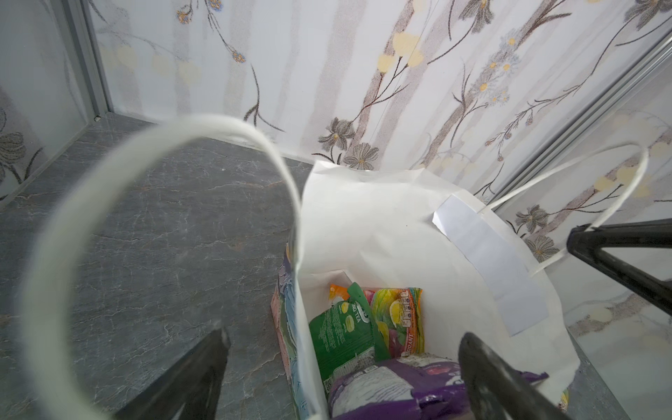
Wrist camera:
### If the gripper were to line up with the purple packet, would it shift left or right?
right

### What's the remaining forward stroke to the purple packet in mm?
28

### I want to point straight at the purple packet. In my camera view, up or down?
down

